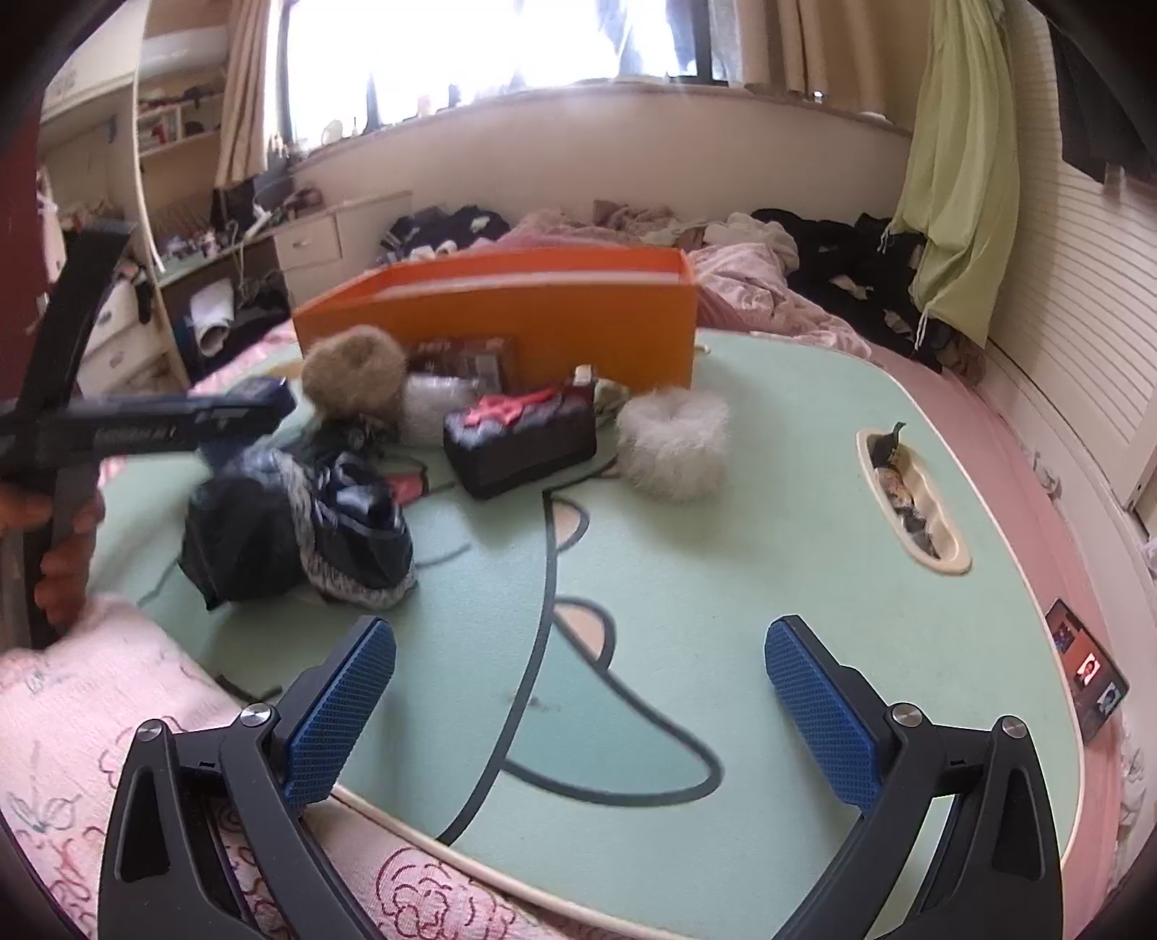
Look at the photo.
Input: Using column numbers that increase to the right, is the column of the brown fur ball at (355, 373) the bigger number compared with the white fluff puff at (672, 432)?
Output: No
Input: Counting items across the picture from one side, which side, left or right, should you count from for the brown fur ball at (355, 373) to be counted after the white fluff puff at (672, 432)?
Output: Right
